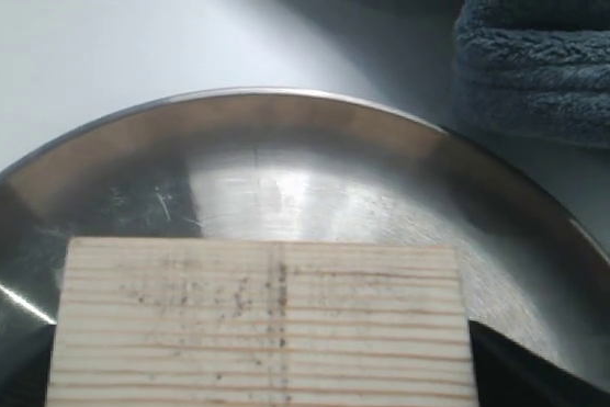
[request] How far does the towel near [533, 57] lie from the point of view of this shot?
[reply] 6.6in
[request] gripper pushed 7in where it points... still short of the plate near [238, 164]? Reply YES or NO.
[reply] NO
[request] In image terms, is the towel near [533, 57] left of the end effector? Reply YES or NO.
[reply] NO
[request] Which direction, up or down in its own view, must the hand go to point right at the towel near [533, 57]?
[reply] Up
